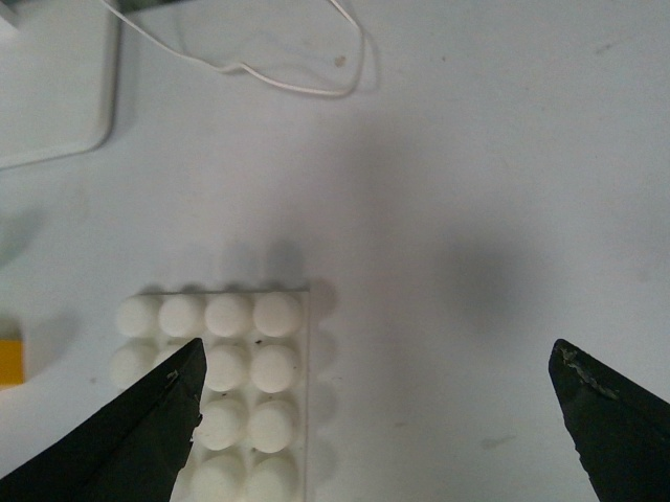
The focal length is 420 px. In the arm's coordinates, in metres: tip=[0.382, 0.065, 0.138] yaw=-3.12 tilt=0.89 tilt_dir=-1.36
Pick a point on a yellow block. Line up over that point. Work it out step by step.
Yellow block: pixel (10, 347)
Going straight down, the gripper lands at: (406, 382)
Error right in the image ~ -0.270 m
Error up in the image ~ 0.021 m
Image right, in the arm's axes = (cos(yaw), sin(yaw)) = (cos(-3.12), sin(-3.12)) = (-1.000, -0.022)
Image up, in the arm's axes = (-sin(yaw), cos(yaw)) = (0.022, -1.000)
Move = error right * image right + error up * image up = -0.270 * (-1.000, -0.022) + 0.021 * (0.022, -1.000) = (0.270, -0.015) m
Target = tip + move = (0.382, 0.065) + (0.270, -0.015) = (0.652, 0.050) m
Distance to move = sqrt(0.270**2 + (-0.015)**2) = 0.270 m
Already lined up (within 0.02 m)? 0.270 >= 0.02, so no
